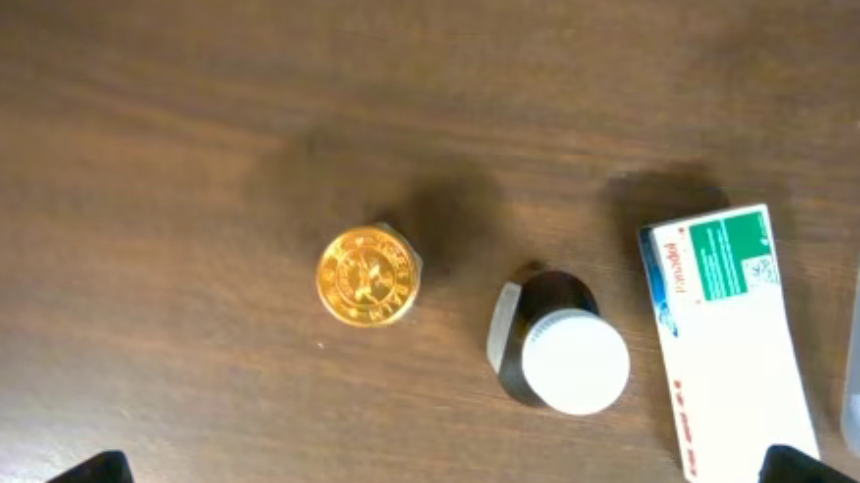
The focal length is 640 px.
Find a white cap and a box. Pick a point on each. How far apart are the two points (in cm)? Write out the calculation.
White cap: pixel (574, 362), depth ≈ 19.0 cm
Box: pixel (709, 254), depth ≈ 27.3 cm
Gap across the image ≈ 8.1 cm
Depth gap = 27.3 - 19.0 = 8.3 cm
Total distance = sqrt(gap across the image^2 + depth gap^2) = sqrt(8.1^2 + 8.3^2) = 11.6 cm
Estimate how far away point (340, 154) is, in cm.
29.9
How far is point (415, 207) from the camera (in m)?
0.299
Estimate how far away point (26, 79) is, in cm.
29.6
